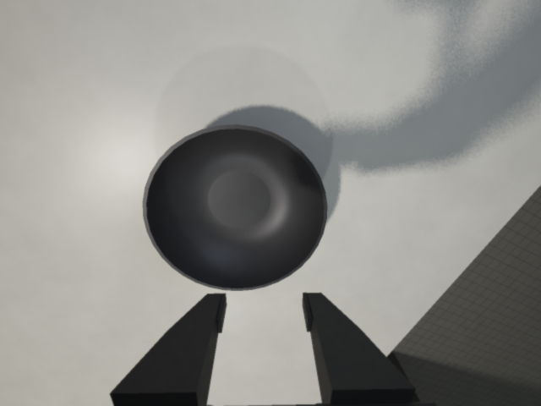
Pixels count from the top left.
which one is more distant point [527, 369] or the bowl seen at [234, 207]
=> point [527, 369]
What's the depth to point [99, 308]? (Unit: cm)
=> 30.4 centimetres
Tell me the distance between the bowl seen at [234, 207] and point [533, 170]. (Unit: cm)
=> 31.1 centimetres
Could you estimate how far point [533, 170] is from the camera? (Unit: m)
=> 0.273 metres
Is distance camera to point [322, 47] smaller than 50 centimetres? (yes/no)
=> yes
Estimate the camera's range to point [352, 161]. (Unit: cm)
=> 25.6 centimetres
